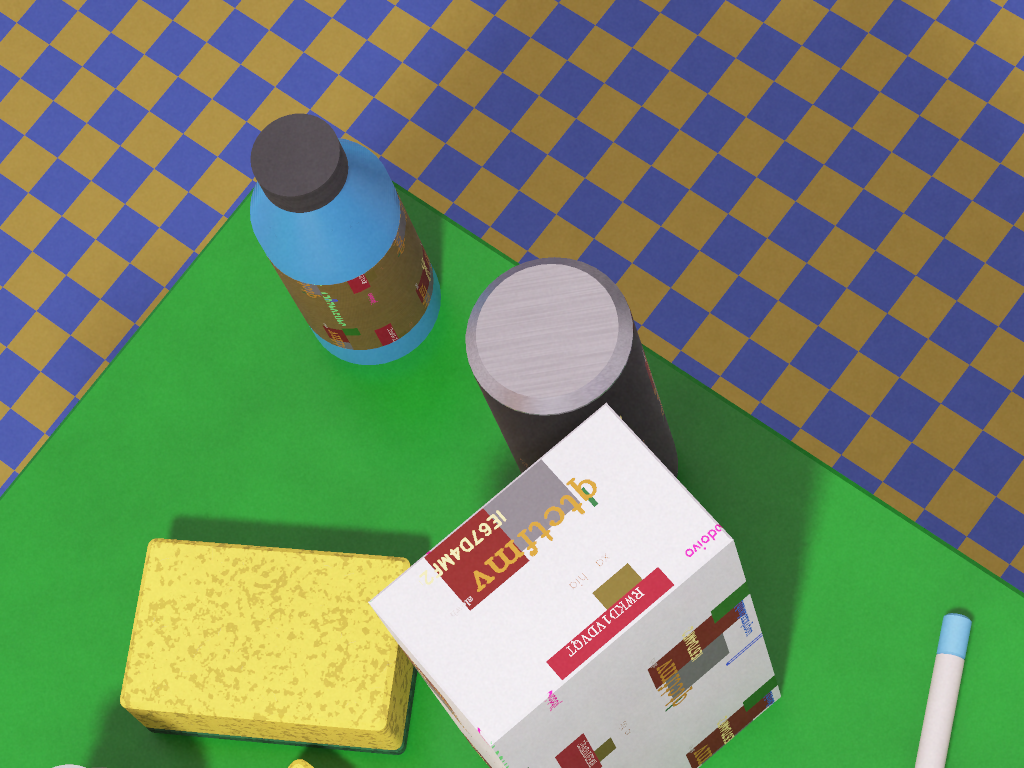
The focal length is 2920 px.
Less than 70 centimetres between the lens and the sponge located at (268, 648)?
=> No
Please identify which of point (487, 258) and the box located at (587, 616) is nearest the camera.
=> Looks like the box located at (587, 616).
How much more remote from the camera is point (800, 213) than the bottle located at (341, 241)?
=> Around 108.5 centimetres deeper.
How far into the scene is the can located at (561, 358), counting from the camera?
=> Depth: 90.5 centimetres.
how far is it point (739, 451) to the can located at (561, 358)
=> Just about 14.2 centimetres.
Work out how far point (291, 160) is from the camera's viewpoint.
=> The depth is 95.6 centimetres.
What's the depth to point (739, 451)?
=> Maybe 102.7 centimetres.
